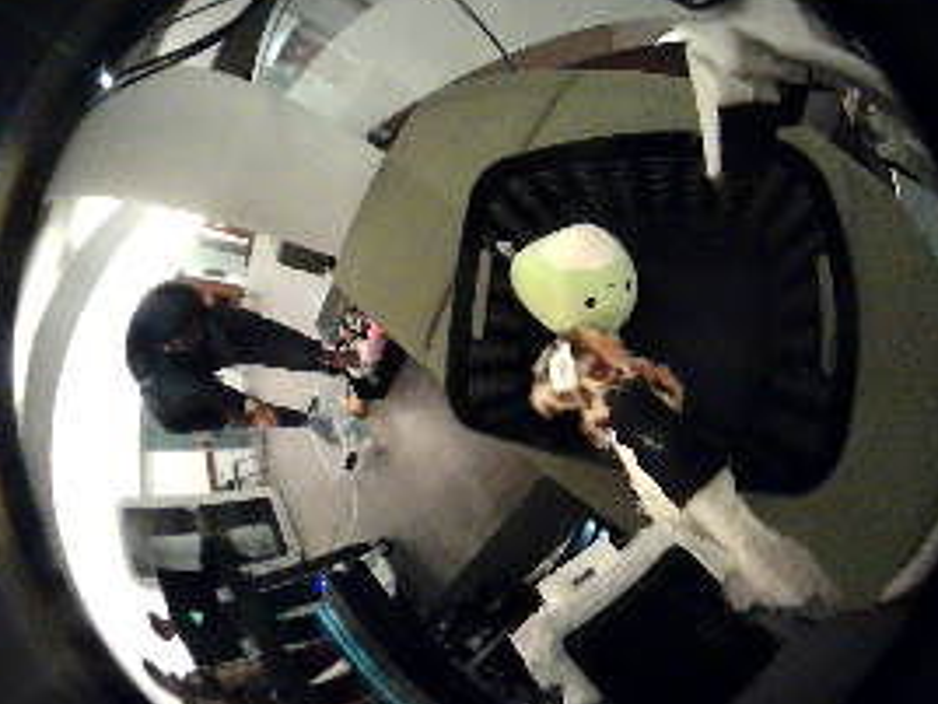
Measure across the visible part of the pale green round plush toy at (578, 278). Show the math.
Physical size: about 12.4 cm
Edge pixels: (512, 283), (635, 275)
Size in pixels = sqrt((635 - 512)^2 + (283 - 275)^2) = 123 px
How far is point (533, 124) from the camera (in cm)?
40.6
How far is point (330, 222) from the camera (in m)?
0.928
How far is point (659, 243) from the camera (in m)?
0.284
